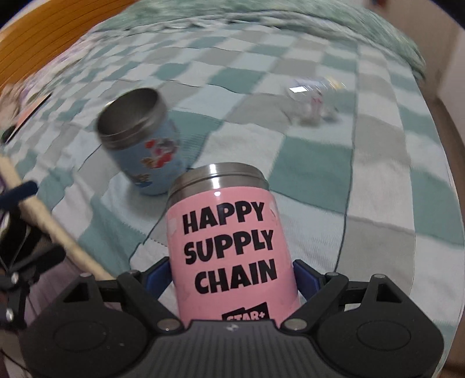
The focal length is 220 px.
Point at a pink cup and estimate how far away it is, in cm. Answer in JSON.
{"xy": [231, 264], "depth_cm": 9.4}
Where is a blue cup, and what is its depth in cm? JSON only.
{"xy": [136, 131], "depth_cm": 16.9}
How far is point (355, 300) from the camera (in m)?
0.078
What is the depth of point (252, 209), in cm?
10.7
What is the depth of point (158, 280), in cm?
10.8
